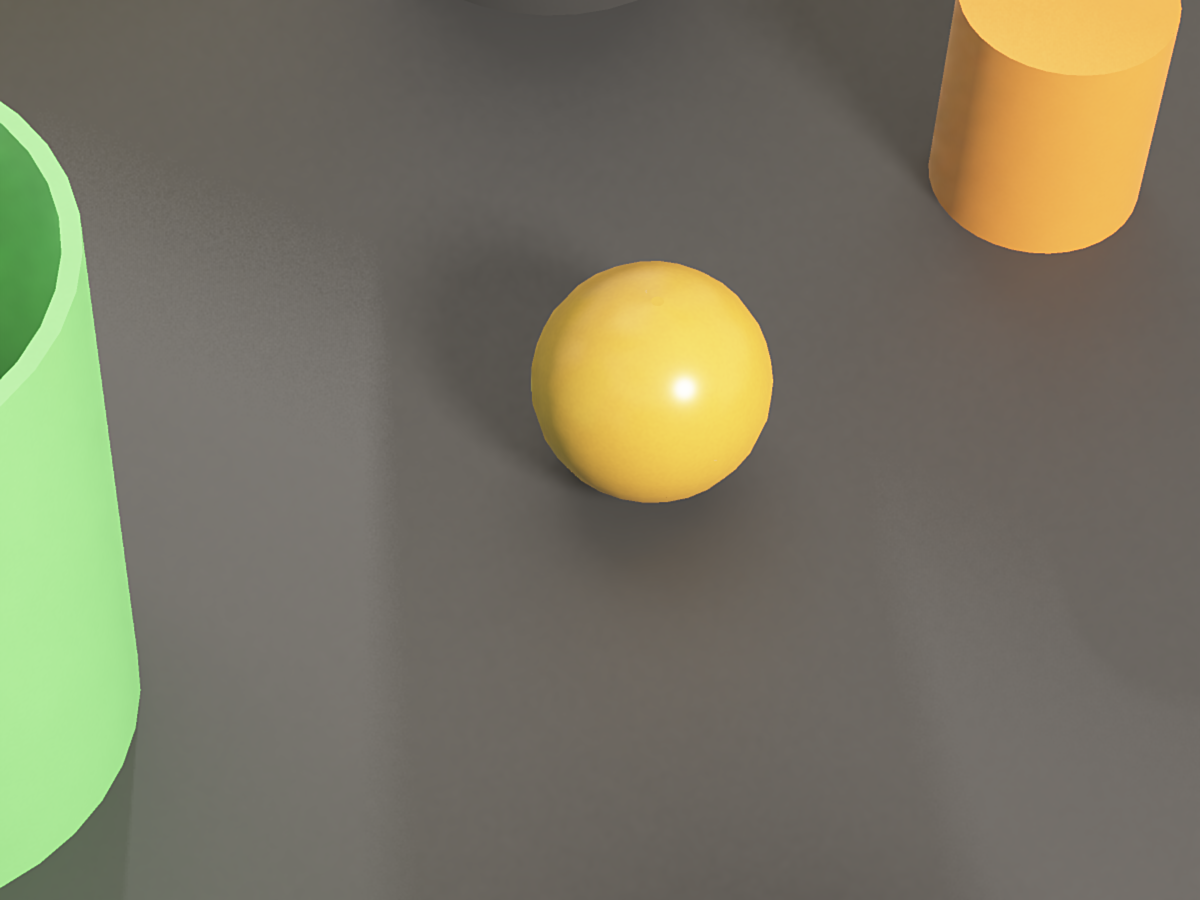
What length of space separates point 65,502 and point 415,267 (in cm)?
15.0

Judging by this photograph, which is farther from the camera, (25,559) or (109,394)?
(109,394)

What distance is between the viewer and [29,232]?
496 millimetres

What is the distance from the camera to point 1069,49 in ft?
1.937

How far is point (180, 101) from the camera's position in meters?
0.641

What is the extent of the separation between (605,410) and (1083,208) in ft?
0.386

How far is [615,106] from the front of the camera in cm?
64.4

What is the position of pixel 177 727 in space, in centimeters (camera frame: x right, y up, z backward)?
(-7.2, -4.7, -54.7)

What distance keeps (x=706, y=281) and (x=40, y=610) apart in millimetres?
140

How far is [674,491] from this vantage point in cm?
56.3

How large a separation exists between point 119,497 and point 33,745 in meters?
0.081

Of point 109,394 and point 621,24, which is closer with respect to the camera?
point 109,394

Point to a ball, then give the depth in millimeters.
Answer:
(651, 381), 550 millimeters

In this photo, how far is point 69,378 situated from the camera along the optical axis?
0.465 m

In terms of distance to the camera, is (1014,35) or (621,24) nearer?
(1014,35)

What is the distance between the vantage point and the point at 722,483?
585 mm

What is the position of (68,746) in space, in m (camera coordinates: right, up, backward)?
(-0.085, -0.047, -0.516)

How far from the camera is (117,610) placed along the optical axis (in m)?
0.519
